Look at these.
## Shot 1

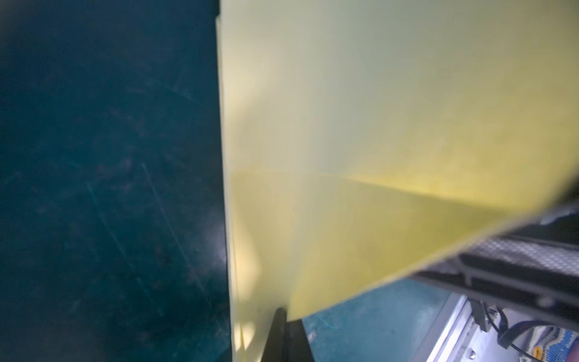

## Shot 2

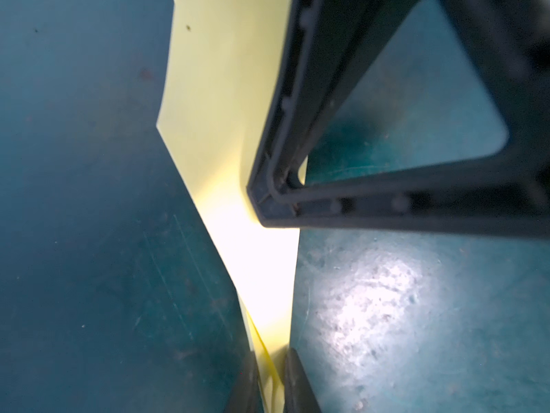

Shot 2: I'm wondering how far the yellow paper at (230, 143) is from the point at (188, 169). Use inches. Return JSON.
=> {"value_in": 0.8}
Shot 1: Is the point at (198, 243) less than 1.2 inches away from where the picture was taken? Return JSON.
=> {"value": false}
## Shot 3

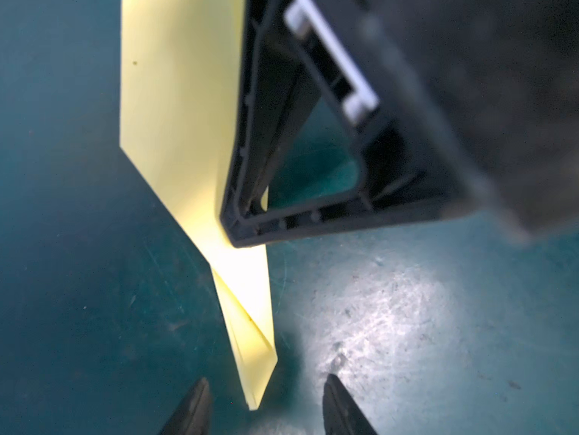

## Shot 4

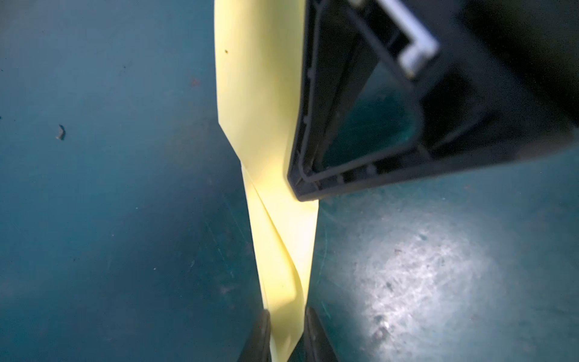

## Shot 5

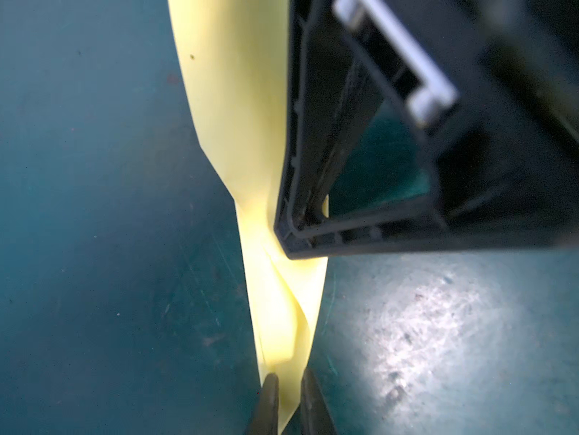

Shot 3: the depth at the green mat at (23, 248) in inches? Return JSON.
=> {"value_in": 4.5}
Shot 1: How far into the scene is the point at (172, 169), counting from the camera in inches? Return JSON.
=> {"value_in": 2.8}
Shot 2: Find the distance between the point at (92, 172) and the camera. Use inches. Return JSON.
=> {"value_in": 4.0}
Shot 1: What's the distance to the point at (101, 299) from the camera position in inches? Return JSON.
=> {"value_in": 2.6}
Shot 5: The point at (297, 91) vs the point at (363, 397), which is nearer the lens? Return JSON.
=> {"value": "point at (297, 91)"}
